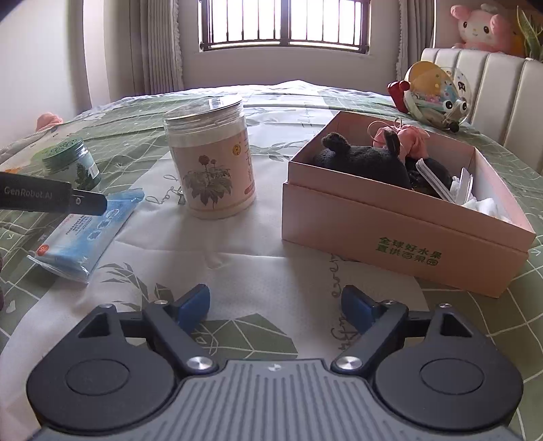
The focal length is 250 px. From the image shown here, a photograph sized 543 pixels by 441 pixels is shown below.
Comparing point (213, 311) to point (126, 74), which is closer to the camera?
point (213, 311)

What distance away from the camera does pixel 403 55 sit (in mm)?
1420

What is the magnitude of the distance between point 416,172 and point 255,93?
78.5 cm

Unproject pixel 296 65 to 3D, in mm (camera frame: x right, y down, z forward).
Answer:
(173, -1299, 1703)

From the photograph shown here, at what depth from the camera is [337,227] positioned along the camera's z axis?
6.79 inches

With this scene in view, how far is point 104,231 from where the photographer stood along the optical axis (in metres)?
0.192

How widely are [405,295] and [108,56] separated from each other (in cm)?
223.1

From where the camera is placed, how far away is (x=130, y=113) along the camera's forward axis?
696 millimetres

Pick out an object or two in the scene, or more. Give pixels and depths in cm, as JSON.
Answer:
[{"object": "green grid-patterned bed sheet", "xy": [258, 332], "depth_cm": 13.6}, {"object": "fuzzy black plush toy", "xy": [367, 158], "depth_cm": 17.2}]

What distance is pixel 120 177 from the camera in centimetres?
30.5

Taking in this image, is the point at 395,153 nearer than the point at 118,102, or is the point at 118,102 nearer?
the point at 395,153

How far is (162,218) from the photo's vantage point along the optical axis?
0.228 meters

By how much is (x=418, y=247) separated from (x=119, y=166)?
0.402m

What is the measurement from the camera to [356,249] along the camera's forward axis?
0.576 ft

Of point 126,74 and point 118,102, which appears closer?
point 118,102

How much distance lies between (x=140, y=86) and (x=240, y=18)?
3.391 ft

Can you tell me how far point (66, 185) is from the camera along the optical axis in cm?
11.9

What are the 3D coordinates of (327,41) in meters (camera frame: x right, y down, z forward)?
(0.427, -1.521, 1.604)
